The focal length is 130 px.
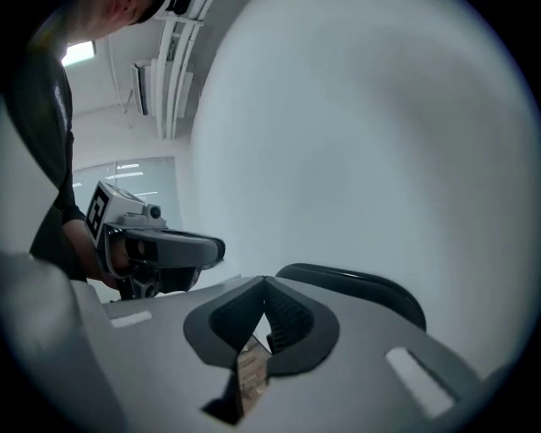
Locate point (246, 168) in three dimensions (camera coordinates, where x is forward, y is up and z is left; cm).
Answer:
(49.2, 17.8, 8.2)

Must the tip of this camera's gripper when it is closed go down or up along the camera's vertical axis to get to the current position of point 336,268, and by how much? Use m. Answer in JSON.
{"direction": "down", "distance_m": 0.075}

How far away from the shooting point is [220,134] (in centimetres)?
67.8

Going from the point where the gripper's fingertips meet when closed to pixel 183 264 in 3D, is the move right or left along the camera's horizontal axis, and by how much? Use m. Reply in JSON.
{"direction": "left", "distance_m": 0.066}

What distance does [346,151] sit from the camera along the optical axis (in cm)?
20.4

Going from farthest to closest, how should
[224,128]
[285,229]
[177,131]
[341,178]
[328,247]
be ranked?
[177,131] > [224,128] > [285,229] > [328,247] > [341,178]

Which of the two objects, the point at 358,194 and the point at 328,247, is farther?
the point at 328,247

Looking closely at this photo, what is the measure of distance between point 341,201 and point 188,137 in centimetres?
298.5

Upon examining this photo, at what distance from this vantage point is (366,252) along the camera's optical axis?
0.205m

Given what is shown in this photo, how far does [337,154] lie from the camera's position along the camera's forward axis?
0.717ft

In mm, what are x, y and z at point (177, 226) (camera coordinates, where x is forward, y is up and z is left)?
(2048, -238, 1637)

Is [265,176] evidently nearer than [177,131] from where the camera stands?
Yes

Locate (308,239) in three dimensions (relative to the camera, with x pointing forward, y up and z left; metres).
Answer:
(0.322, -0.070, -0.108)

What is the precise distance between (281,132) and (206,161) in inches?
35.78

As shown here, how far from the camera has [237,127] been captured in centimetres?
49.5

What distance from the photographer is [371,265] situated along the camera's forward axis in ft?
0.647

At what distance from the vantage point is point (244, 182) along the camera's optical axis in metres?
0.517

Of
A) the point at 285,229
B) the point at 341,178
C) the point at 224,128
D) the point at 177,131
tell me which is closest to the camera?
the point at 341,178

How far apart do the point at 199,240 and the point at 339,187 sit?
0.823ft

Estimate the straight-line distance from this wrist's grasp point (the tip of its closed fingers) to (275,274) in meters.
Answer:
0.403

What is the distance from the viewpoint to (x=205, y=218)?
1.347 meters

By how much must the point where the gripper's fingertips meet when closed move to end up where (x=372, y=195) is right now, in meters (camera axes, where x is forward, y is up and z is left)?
(0.077, 0.083, -0.189)

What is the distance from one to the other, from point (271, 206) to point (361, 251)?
0.278 m

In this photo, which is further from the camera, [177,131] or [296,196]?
[177,131]

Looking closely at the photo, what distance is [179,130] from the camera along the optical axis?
2018mm

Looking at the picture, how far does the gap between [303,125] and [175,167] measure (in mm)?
2603

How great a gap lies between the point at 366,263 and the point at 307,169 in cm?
23.8
